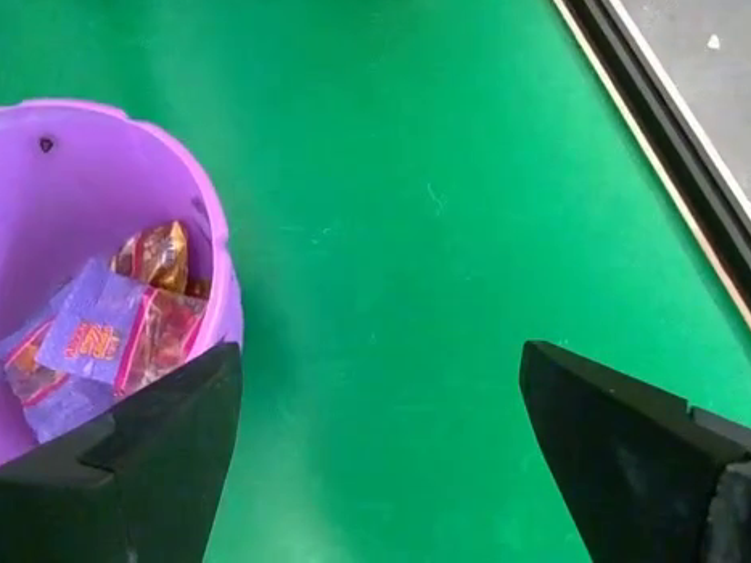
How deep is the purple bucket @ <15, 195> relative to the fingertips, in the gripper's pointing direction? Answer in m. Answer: The purple bucket @ <15, 195> lies ahead of the gripper tips, along the gripper axis, by 0.185 m.
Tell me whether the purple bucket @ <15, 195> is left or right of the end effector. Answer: Relative to the end effector, the purple bucket @ <15, 195> falls on the left.
